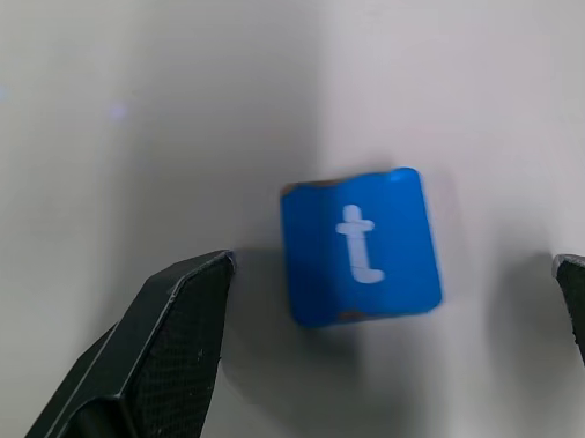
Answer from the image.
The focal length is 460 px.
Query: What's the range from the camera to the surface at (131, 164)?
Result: 12.8 centimetres.
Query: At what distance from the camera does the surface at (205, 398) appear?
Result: 8.2 centimetres.
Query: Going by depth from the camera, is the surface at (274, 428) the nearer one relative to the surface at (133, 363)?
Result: No.
